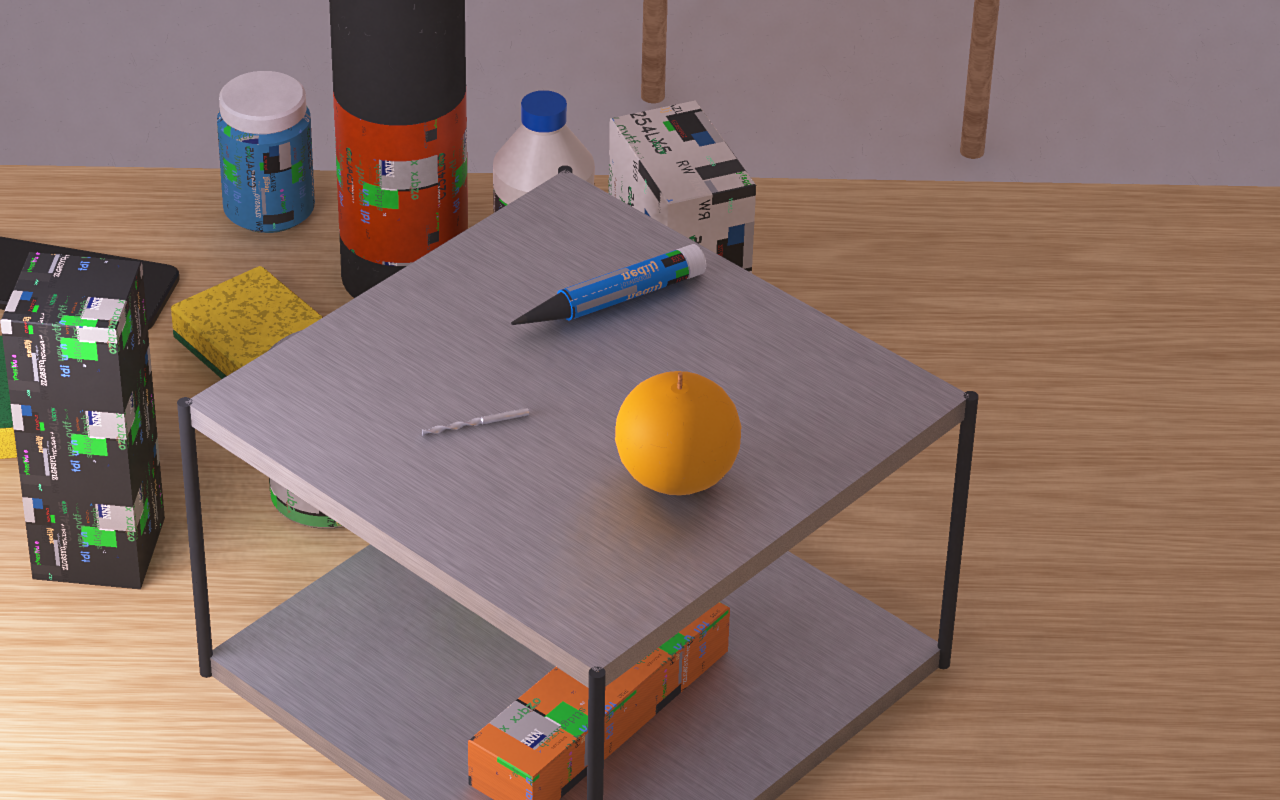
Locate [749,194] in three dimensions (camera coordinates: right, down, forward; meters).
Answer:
(0.070, -0.131, 2.201)

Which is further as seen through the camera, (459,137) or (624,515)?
(459,137)

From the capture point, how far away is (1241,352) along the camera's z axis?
7.679 feet

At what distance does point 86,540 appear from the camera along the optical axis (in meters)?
2.114

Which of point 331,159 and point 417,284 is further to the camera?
point 331,159

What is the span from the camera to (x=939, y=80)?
408.5cm

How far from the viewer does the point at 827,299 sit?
2.377m

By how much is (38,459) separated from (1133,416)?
718 mm

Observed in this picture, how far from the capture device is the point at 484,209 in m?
2.449

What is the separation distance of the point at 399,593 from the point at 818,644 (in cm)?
25.8

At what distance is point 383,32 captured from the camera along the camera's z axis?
2.212 metres

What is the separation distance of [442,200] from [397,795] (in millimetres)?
481

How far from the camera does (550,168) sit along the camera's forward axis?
227.4 cm

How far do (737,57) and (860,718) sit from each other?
2.152m

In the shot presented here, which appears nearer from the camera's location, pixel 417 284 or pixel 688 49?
pixel 417 284

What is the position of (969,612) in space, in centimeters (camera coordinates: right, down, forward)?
(20.3, 13.1, 213.5)

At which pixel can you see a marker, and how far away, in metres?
(619, 286), 2.012 metres

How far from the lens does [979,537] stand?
7.184ft
